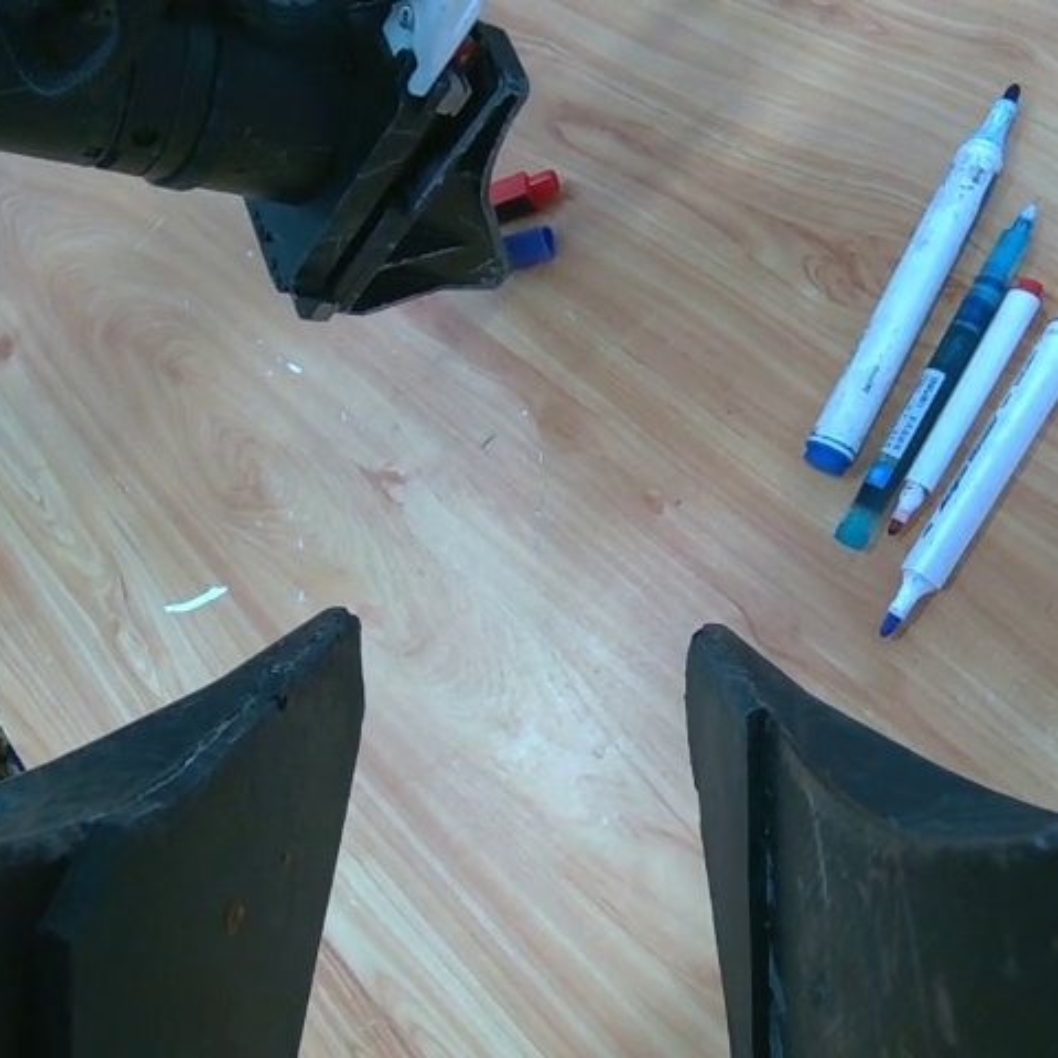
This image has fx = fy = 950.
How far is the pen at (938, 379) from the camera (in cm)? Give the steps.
Physical size ≈ 12.0 cm
Opposite edges: (847, 545), (1035, 206)
Apparent size = √((1035 - 847)² + (545 - 206)²) = 388 px
Distance from the camera = focal length × physical size / apparent size = 950 × 12.0 / 388 = 29.4 cm
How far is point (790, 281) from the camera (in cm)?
32.3
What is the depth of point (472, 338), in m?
0.371
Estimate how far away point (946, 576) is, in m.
0.276
